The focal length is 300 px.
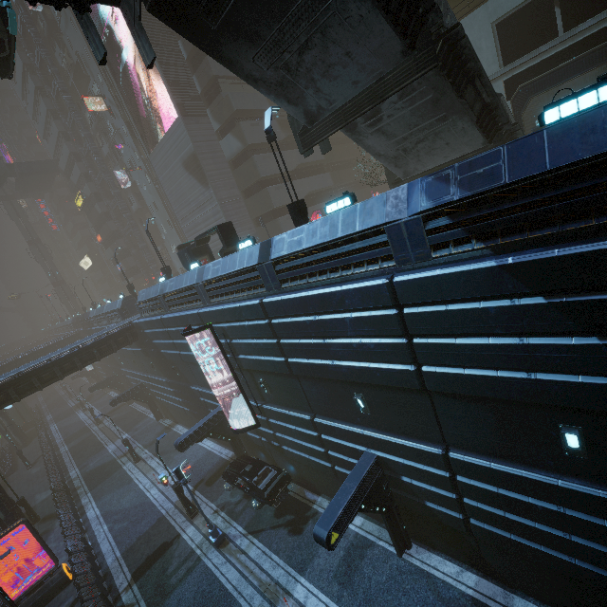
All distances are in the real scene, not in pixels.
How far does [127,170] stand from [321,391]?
1557 inches

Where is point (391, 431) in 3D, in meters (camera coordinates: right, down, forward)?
(3.22, 4.69, 11.16)

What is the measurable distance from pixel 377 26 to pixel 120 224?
164 ft

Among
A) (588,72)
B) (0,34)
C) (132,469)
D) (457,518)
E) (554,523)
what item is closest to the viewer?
(554,523)

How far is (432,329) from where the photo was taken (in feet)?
26.5

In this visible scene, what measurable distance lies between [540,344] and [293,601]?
46.7ft

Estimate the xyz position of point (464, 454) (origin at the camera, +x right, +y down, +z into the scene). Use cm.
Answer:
(495, 466, 934)

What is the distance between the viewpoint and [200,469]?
23.4 meters

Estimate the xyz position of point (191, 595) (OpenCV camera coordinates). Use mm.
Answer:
(-5407, 14031, 14602)

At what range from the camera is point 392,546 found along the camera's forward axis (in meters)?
13.3

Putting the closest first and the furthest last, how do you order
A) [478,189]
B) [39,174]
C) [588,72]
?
[478,189] → [588,72] → [39,174]

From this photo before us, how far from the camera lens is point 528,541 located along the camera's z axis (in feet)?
29.9

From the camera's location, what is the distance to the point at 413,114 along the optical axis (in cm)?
1200

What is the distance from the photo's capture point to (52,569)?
694 inches

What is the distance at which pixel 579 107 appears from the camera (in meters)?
6.12

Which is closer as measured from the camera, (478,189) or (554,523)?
(478,189)

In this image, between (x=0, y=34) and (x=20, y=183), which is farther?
(x=20, y=183)

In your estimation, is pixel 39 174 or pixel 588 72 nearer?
pixel 588 72

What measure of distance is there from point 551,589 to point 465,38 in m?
17.3

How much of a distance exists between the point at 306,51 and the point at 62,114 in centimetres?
5336

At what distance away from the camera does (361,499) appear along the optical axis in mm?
11016

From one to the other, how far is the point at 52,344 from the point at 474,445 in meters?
56.1

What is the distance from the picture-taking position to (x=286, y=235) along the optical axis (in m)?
11.4
